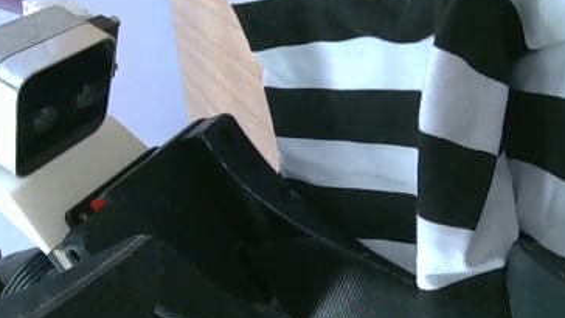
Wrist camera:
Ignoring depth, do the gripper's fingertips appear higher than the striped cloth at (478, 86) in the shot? No.
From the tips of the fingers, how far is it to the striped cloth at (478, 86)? Approximately 52 millimetres.
